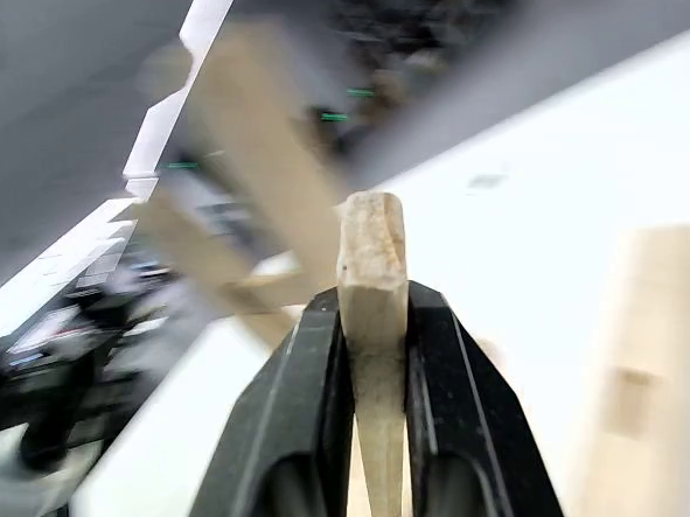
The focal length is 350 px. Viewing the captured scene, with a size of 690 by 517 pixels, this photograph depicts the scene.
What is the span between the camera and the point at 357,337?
2.70 inches

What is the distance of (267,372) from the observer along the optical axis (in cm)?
6.4

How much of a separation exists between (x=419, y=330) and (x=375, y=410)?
0.082 feet

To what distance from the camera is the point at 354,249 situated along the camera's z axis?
6.9cm

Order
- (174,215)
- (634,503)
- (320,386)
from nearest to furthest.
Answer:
(320,386), (634,503), (174,215)

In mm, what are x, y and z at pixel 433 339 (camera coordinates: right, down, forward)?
(17, 16, 67)

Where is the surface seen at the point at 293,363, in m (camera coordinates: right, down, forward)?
(-0.009, 0.019, 0.063)

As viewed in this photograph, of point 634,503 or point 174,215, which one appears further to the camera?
point 174,215

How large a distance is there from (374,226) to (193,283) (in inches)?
8.31

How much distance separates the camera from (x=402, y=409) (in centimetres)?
8.0

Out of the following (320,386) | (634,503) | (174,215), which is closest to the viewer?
(320,386)

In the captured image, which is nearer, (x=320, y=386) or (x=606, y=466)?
(x=320, y=386)

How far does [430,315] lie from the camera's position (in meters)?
0.074

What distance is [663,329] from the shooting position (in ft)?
0.527

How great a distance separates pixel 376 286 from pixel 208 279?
21.3 centimetres

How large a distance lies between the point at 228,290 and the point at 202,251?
0.031m

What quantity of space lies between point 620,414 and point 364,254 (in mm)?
160

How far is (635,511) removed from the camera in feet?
0.406

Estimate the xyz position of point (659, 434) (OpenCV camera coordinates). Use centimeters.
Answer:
(12.8, 7.2, 13.5)

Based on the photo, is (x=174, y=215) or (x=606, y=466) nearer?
(x=606, y=466)

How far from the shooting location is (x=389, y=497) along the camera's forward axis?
0.109 metres

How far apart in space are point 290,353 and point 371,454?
0.049 m

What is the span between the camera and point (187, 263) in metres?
0.246
